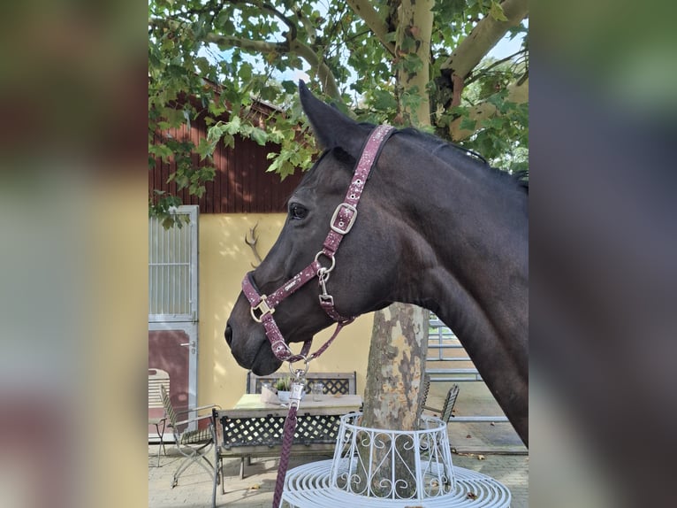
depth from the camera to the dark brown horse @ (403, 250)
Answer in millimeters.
approx. 1637 mm

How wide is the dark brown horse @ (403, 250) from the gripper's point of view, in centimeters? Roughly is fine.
approx. 63 cm

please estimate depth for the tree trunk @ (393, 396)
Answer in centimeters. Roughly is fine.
approx. 377 cm

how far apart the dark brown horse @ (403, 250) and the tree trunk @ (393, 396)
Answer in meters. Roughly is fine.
approx. 2.29 m

